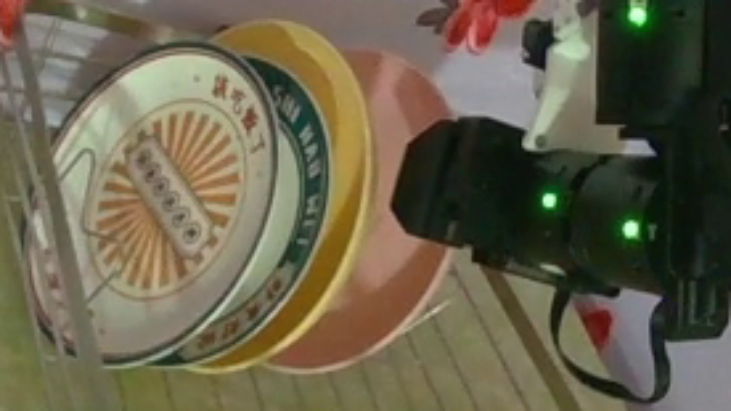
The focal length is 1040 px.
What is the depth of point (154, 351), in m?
0.510
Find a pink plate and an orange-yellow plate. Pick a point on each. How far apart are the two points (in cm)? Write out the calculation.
Pink plate: at (395, 274), depth ≈ 58.5 cm
Orange-yellow plate: at (290, 46), depth ≈ 57.9 cm
Difference in the image plane ≈ 14.0 cm
Depth difference = 58.5 - 57.9 = 0.6 cm
Distance = sqrt(difference in the image plane^2 + depth difference^2) = sqrt(14.0^2 + 0.6^2) = 14.0 cm
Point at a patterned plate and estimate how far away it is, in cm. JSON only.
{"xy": [168, 155], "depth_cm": 57.0}
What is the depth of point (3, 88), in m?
0.656
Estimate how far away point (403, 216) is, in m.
0.516
